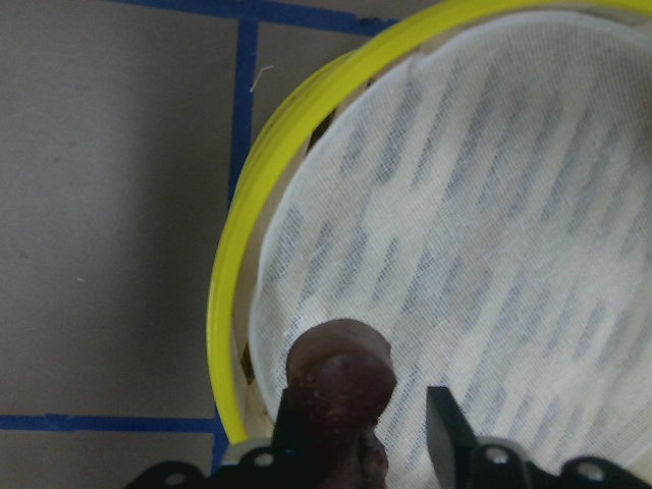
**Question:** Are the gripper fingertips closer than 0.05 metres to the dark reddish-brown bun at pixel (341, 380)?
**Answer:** Yep

